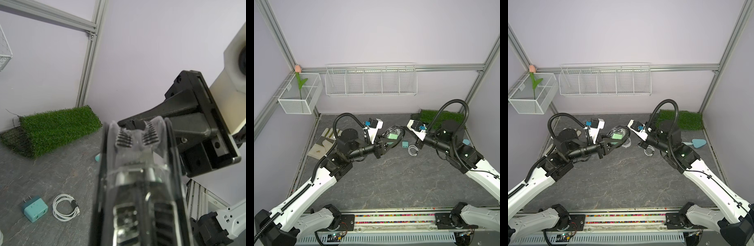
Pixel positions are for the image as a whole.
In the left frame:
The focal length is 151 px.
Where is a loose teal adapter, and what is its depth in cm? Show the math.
Pixel: (35, 208)
Edges: (27, 199), (40, 216)
Size in pixels = √((40 − 27)² + (216 − 199)²) = 21 px
Physical size ≈ 5.5 cm
Distance from the camera = focal length × physical size / size in pixels = 151 × 5.5 / 21 = 39.5 cm
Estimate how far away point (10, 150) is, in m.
0.501
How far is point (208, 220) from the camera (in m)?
0.423
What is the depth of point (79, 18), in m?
0.603
